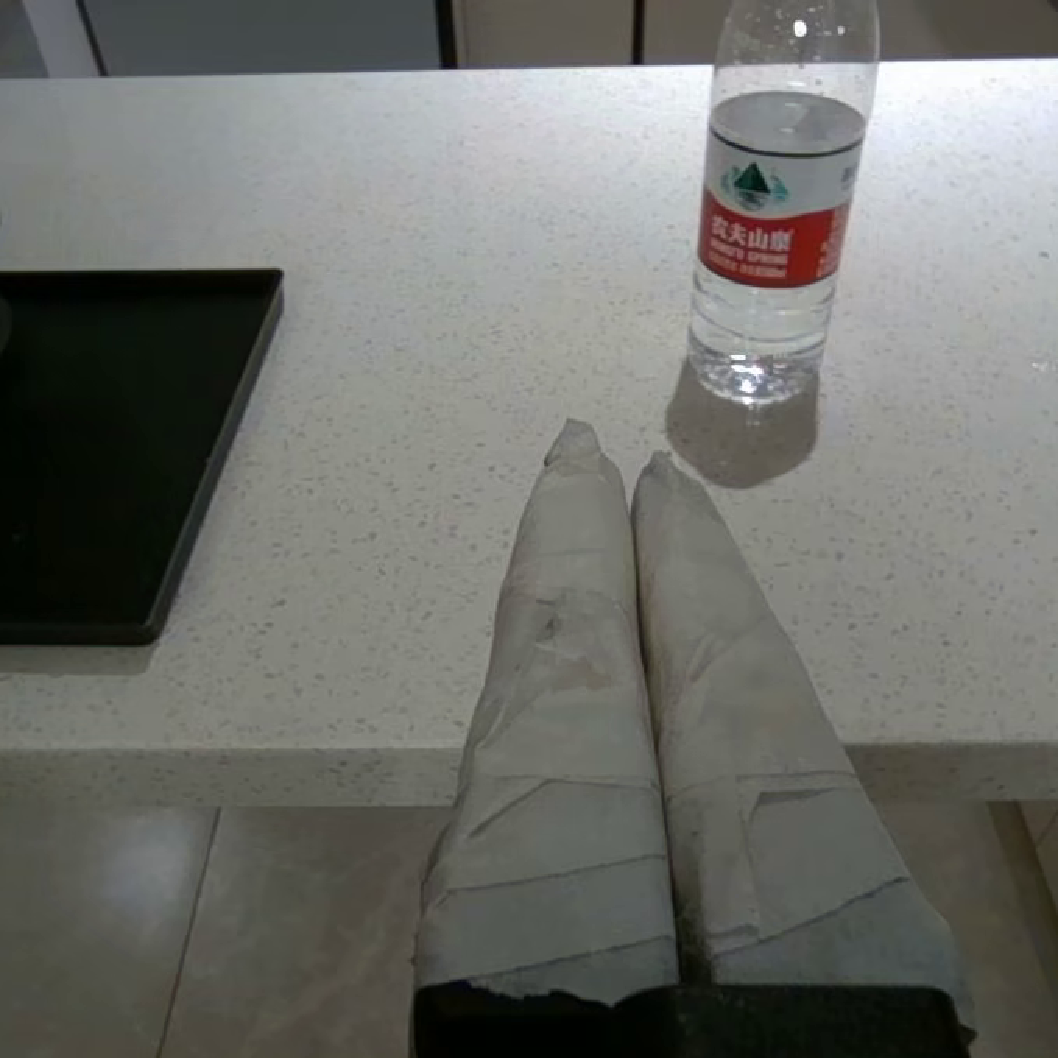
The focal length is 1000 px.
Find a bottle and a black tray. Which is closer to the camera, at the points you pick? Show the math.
Bottle: at (803, 44), depth ≈ 35.7 cm
Black tray: at (7, 532), depth ≈ 41.0 cm
Comparison: 35.7 < 41.0
Closer: bottle
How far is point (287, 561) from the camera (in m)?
0.397
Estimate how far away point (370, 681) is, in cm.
35.7
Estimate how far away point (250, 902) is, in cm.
115.2
